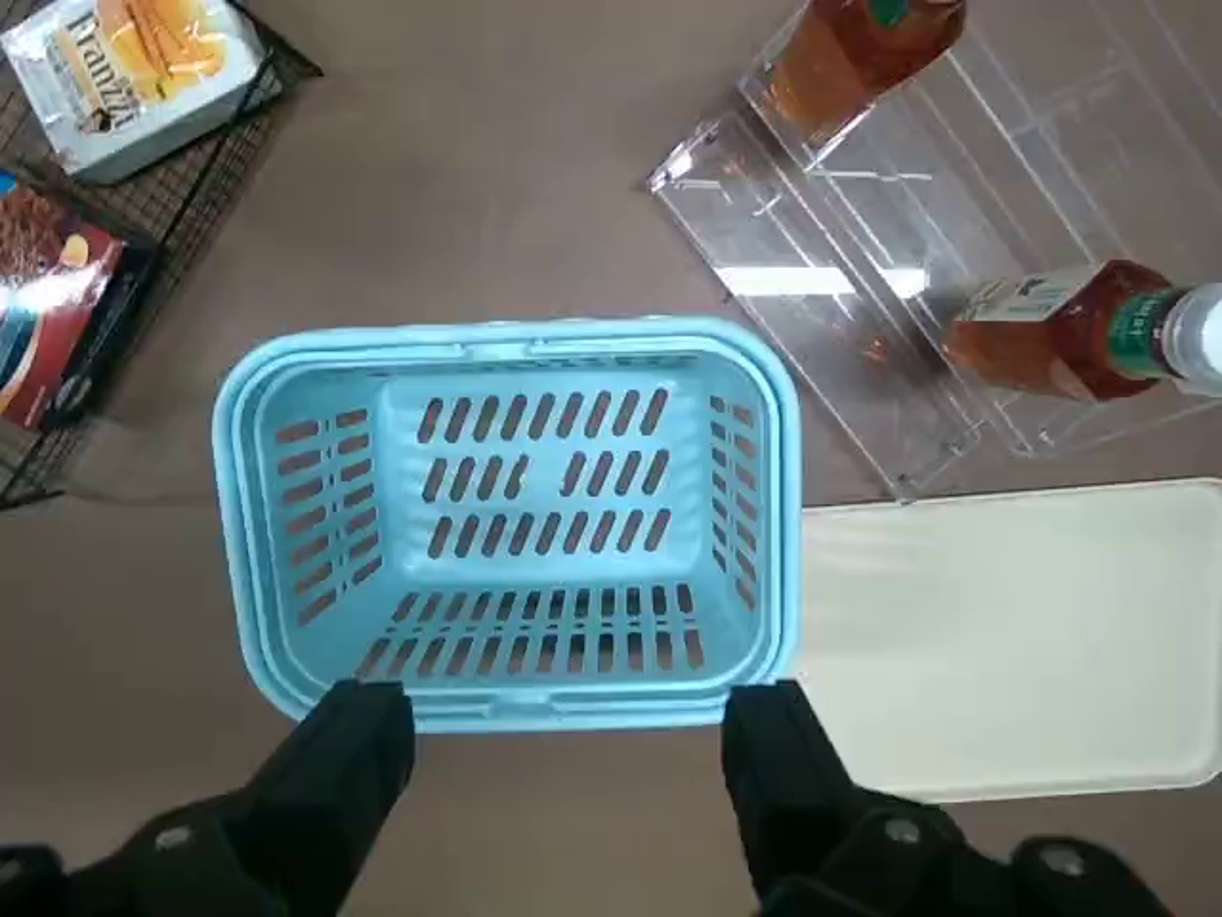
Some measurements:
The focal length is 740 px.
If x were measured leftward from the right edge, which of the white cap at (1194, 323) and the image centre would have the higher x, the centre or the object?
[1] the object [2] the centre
2
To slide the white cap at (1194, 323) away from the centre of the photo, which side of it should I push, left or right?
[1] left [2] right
1
